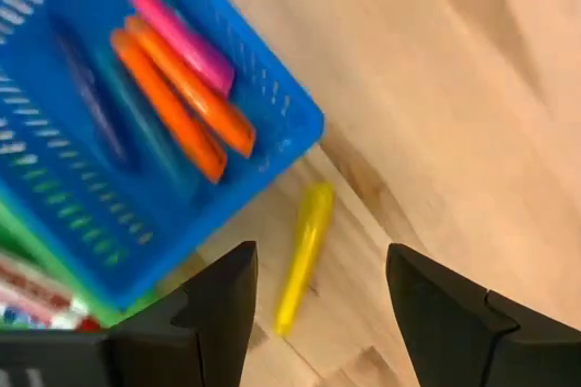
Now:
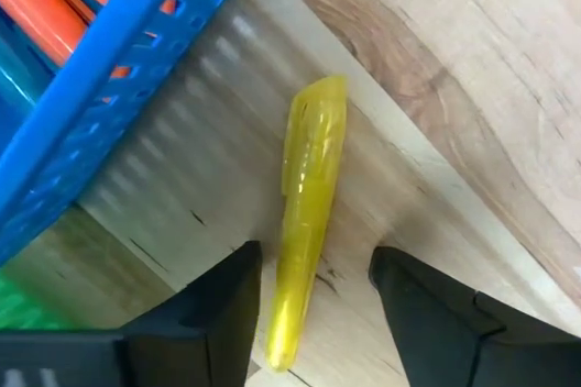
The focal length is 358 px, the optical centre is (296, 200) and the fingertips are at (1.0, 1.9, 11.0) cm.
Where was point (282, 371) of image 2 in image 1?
[282, 338]
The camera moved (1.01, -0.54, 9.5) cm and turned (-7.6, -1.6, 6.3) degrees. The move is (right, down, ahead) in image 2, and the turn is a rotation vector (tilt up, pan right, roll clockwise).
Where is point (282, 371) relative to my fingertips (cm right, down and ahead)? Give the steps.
Same point in image 1: (282, 338)
Lens distortion: small
Without the rotation = (282, 338) rotated by (7.6, 1.6, -6.3) degrees = (304, 286)
Disparity in y = 286 - 371 = -85 px
Pixels from centre = 286 - 200 = 86 px
Depth = (focal length * move down - pixels from centre * move ahead) / disparity = (358 * (-0.54) - 86 * 9.5) / (-85) = (-193.32 - 817) / (-85) = -1010.32 / (-85) = 11.9 cm
Right of the camera = (x - centre x) * depth / focal length = (282 - 296) * 11.9 / 358 = -0.5 cm
Down from the camera = (y - centre y) * depth / focal length = (371 - 200) * 11.9 / 358 = 5.7 cm
From the fingertips = (right, down, depth) - fingertips = (-0.5, 5.7, 11.9) - (1.0, 1.9, 11.0) = (-1.5, 3.8, 0.9) cm
Between the fingers? no
